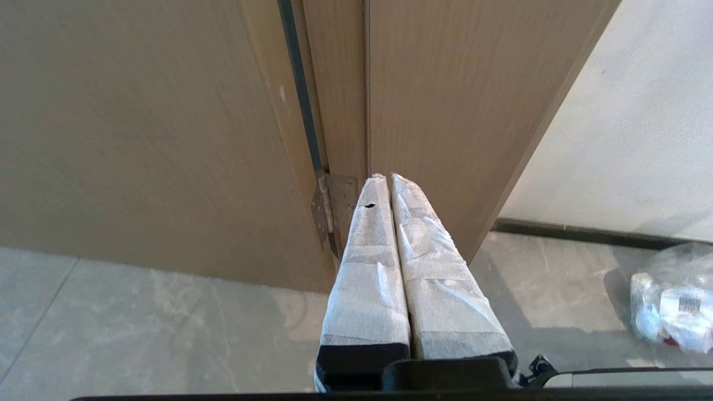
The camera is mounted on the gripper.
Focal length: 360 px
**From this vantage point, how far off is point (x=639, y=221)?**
From the viewpoint of this photo, point (x=639, y=221) is 0.753 meters away.

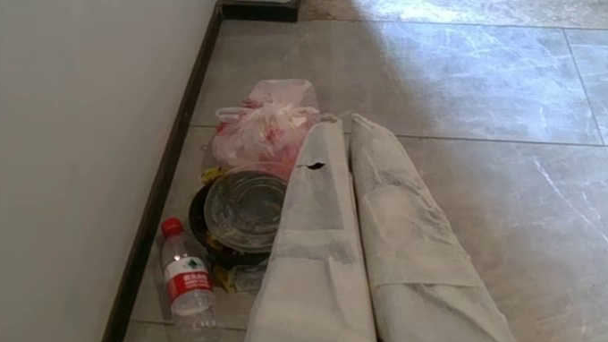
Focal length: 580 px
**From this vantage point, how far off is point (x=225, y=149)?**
From the viewpoint of this photo, point (x=225, y=149) is 0.961 meters away.

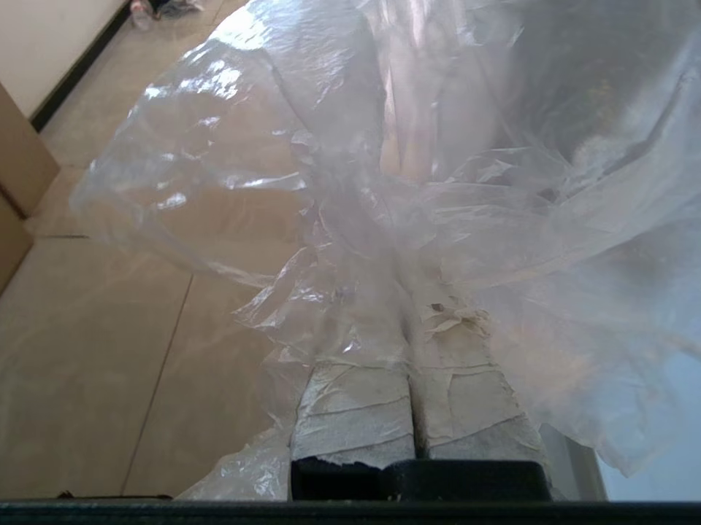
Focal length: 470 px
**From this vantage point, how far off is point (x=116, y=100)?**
From the viewpoint of this photo, point (x=116, y=100) is 1.453 meters away.

